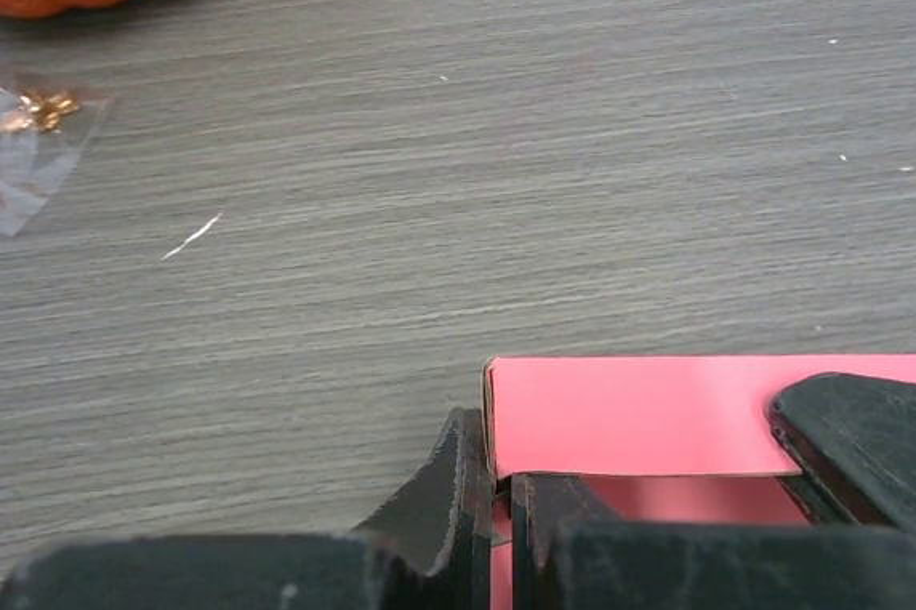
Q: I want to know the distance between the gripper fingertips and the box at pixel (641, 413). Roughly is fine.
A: about 5 centimetres
